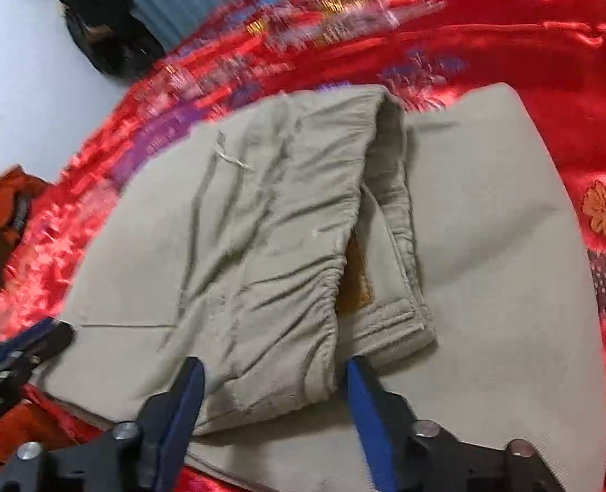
is the pants located at 268,241 closer than 30 cm to the camera
=> Yes
I'd like to know the distance between the spot at 208,399 and the pants located at 268,241. (in centimeters)
=> Approx. 7.1 cm
How far does the spot at 380,245 sit from the spot at 243,103, in centimeters?
=> Approx. 28.1 cm
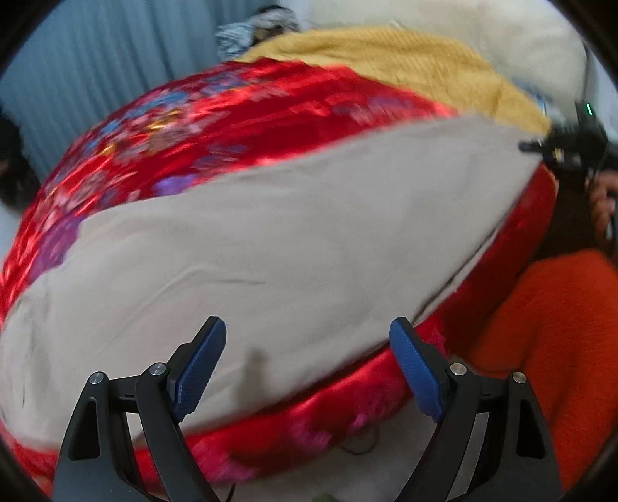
is the spot at 189,432 closer than 7 cm to the camera
=> No
I'd like to know the distance between the yellow knitted blanket located at 406,62 and the beige pants located at 270,239. (in centimeters)
=> Approx. 80.4 cm
How far does the spot at 442,200 sit from the red floral satin bedspread located at 185,128, in centimeters?
=> Approx. 48.9 cm
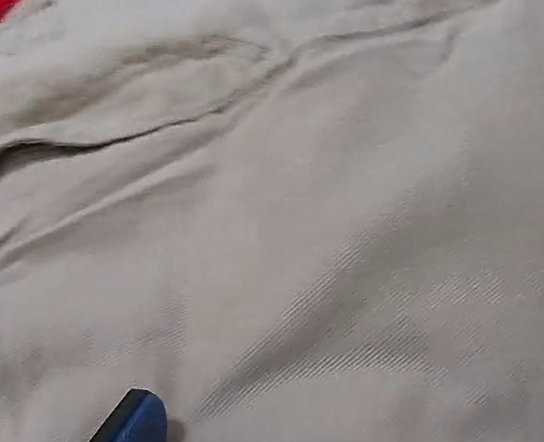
is the spot at 113,251 closer than 30 cm to the camera
=> Yes
I'd like to know the distance between the spot at 54,206 and the spot at 50,189. (in centimeters)
=> Approx. 1.0 cm
How far does the spot at 20,406 sit from the spot at 108,136, in centimeters?
=> Approx. 9.2 cm
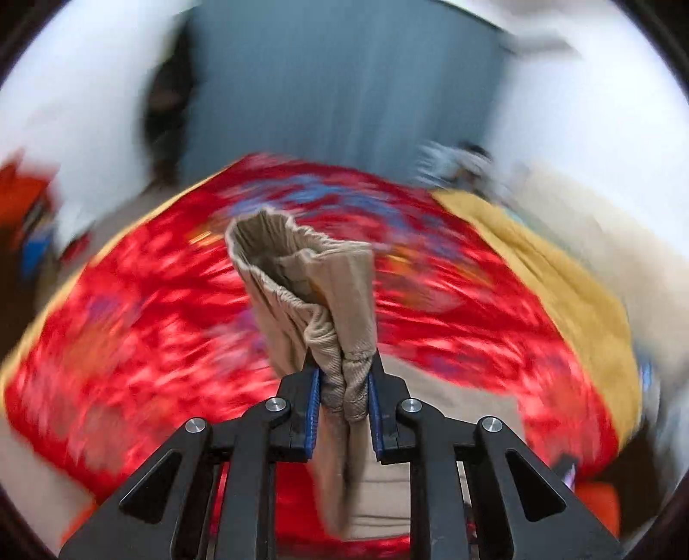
is the grey-blue curtain located at 344,86 closer than 300 cm to the camera
=> Yes
I'd like to know the distance between the mustard blanket located at 560,275 and the glossy red bedspread located at 128,327. (in centimeters)
=> Approx. 140.3 cm
How far does the grey-blue curtain located at 344,86 sit from the spot at 316,196, in centimeters?
=> Approx. 178.2 cm
